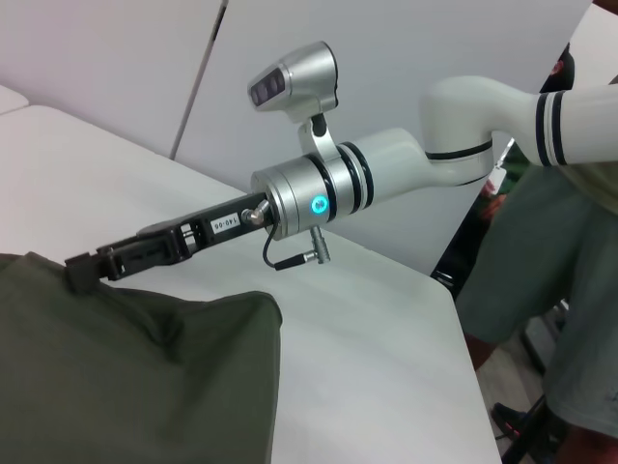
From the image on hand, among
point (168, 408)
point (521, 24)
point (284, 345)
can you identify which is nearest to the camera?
point (168, 408)

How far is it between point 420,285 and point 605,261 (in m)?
0.34

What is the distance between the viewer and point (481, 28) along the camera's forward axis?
69.3 cm

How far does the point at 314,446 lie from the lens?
0.42m

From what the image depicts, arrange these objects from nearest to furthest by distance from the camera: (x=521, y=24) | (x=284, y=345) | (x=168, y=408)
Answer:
1. (x=168, y=408)
2. (x=284, y=345)
3. (x=521, y=24)

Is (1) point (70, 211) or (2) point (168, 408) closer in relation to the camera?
(2) point (168, 408)

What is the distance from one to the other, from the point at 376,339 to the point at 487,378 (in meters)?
1.69

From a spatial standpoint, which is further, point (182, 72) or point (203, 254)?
point (182, 72)

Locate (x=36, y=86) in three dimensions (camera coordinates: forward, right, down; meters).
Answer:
(0.762, -0.341, -0.192)

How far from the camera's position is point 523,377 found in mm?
2248

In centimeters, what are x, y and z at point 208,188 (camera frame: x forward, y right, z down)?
(74.0, -11.8, -5.9)

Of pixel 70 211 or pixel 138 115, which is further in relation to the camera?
pixel 138 115

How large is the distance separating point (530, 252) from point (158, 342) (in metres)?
0.78

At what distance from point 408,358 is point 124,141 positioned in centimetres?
45.0

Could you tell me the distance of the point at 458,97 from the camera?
46.1cm

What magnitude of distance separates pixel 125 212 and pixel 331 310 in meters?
0.23

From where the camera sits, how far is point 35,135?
2.193ft

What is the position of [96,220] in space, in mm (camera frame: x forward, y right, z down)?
(561, -195, -14)

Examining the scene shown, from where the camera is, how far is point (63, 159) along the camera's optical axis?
646mm

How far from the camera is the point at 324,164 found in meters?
0.44

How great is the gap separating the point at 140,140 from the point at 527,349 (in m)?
2.14

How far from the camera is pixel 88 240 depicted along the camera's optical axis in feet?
1.73

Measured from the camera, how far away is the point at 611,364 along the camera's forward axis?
876 mm
